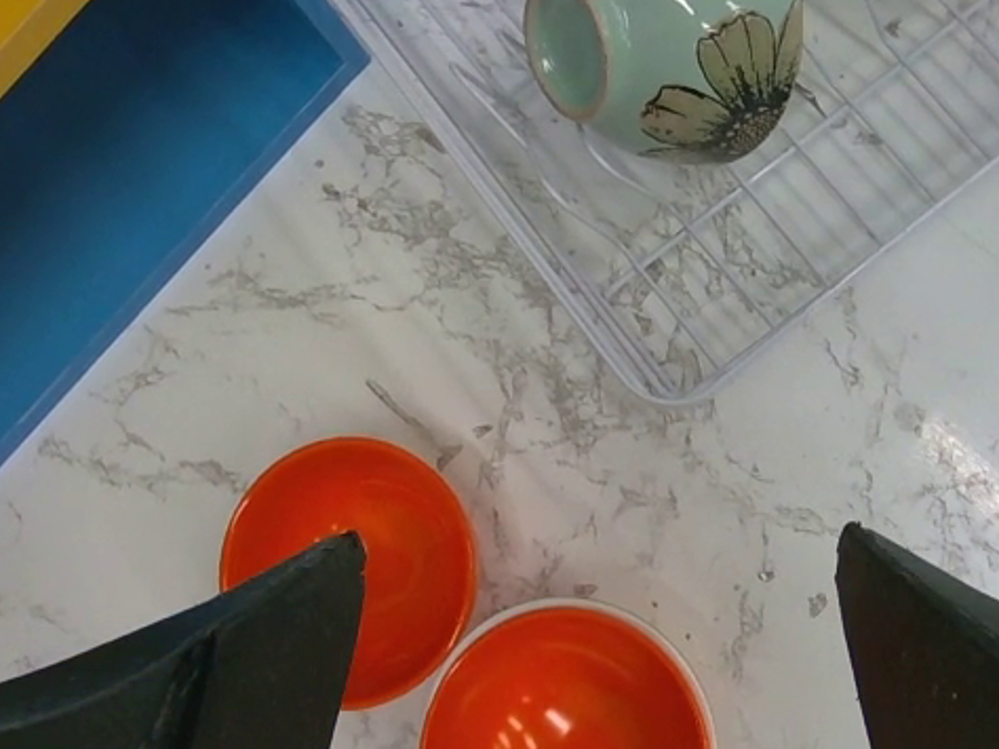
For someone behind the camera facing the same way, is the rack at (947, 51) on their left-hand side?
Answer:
No.
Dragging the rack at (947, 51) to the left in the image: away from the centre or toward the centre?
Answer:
Toward the centre.
